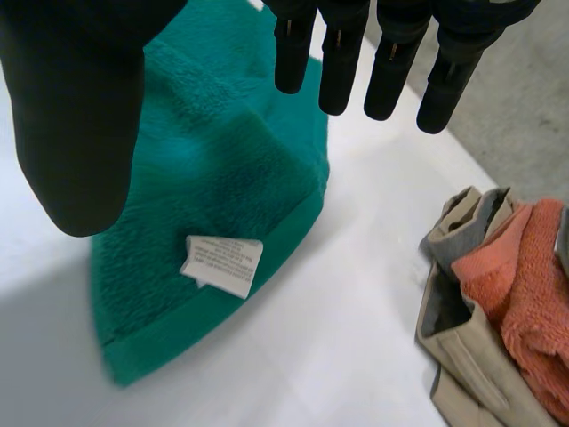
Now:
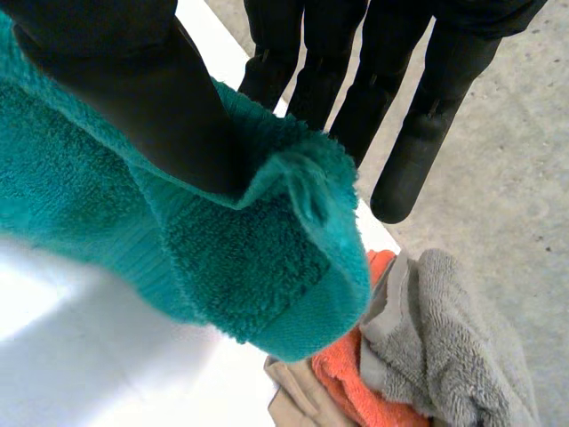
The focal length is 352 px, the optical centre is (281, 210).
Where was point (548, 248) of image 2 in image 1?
out of view
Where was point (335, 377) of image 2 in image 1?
[551, 354]
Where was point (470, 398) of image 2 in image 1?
out of view
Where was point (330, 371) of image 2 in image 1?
[544, 344]
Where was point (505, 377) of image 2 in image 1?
out of view
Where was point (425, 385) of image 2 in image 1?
out of view
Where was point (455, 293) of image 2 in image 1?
out of view
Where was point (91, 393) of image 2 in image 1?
[211, 359]
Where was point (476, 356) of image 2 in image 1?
out of view
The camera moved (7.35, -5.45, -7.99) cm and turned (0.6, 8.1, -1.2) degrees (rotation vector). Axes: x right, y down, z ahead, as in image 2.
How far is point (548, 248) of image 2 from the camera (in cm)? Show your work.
Match in image 1: out of view, so can't triangulate
Depth by eye ≈ 59.7 cm
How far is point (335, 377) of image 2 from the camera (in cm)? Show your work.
Match in image 1: (551, 354)
Lens distortion: small
Without the rotation = (551, 354) rotated by (-0.6, -8.1, 1.2) degrees = (477, 350)
Shift in x = 477 - 335 = 142 px
Pixels from centre = 477 - 281 = 196 px
Depth = (focal length · move right - pixels from centre · move ahead) / shift = (352 · 7.35 - 196 · (-7.99)) / 142 = (2587.2 - (-1566.04)) / 142 = 4153.24 / 142 = 29.2 cm
